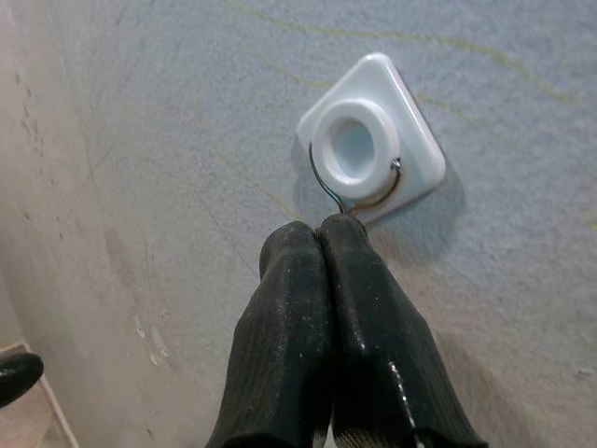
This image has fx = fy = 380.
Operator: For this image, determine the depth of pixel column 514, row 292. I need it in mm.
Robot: 98
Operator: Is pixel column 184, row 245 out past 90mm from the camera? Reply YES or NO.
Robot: YES.
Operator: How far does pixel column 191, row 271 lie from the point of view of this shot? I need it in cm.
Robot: 22.1
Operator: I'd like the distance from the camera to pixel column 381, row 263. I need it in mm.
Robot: 80
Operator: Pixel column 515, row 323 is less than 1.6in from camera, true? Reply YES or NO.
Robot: NO.
